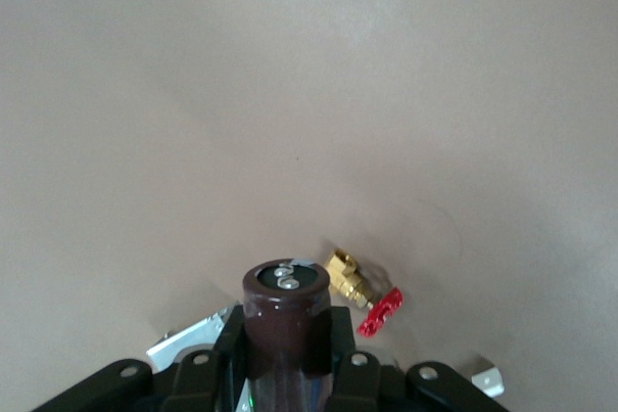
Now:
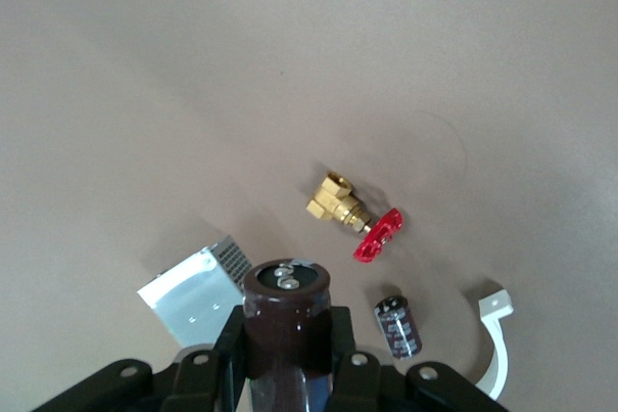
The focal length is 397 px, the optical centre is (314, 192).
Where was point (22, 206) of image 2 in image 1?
[40, 260]
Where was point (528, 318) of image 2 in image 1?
[518, 398]
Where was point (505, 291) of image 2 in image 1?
[496, 370]
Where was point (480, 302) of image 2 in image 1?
[473, 378]
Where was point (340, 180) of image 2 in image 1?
[346, 258]
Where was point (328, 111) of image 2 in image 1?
[338, 195]
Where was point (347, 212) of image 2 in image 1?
[352, 288]
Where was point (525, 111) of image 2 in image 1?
[514, 207]
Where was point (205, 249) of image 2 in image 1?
[216, 315]
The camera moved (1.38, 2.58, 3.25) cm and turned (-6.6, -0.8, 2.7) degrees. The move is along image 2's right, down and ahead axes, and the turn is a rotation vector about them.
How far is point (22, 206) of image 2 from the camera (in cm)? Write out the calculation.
Same point in image 1: (40, 260)
Lens distortion: small
Corrected for the turn = (40, 260) rotated by (6.6, 0.8, -2.7) degrees = (54, 226)
Disparity in x = 54 - 22 = 32 px
Pixels from centre = 54 - 314 = -260 px
Depth = (focal length * move right - pixels from centre * move ahead) / disparity = (397 * 1.38 - (-260) * 3.25) / 32 = (547.86 - (-845)) / 32 = 1392.86 / 32 = 43.5 cm
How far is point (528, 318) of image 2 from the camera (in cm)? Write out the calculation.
Same point in image 1: (518, 398)
Lens distortion: small
Corrected for the turn = (518, 398) rotated by (6.6, 0.8, -2.7) degrees = (523, 335)
Disparity in y = 335 - 318 = 17 px
Pixels from centre = 335 - 192 = 143 px
Depth = (focal length * move down - pixels from centre * move ahead) / disparity = (397 * 2.58 - 143 * 3.25) / 17 = (1024.26 - 464.75) / 17 = 559.51 / 17 = 32.9 cm
